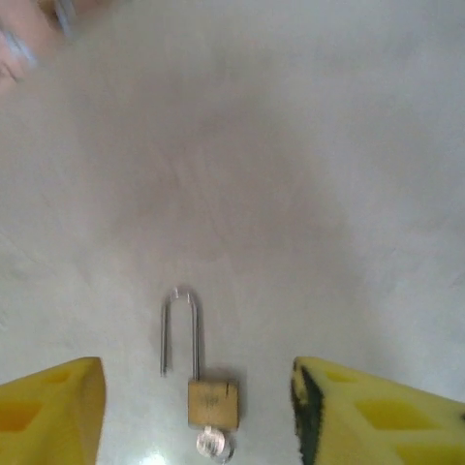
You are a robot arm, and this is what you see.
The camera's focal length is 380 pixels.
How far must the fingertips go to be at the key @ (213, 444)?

About 162 mm.

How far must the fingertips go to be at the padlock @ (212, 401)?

About 141 mm.

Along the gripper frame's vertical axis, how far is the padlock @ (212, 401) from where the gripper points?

Down: 111 mm.

